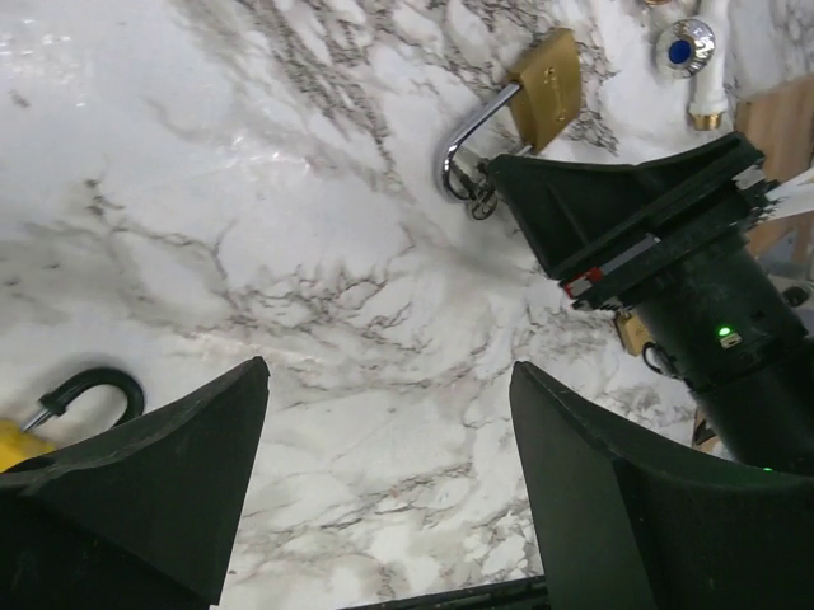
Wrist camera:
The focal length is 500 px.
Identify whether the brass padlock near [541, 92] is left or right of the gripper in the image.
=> right
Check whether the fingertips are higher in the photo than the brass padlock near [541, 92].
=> no
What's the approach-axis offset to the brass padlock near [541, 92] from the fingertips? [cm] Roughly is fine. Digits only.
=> 20
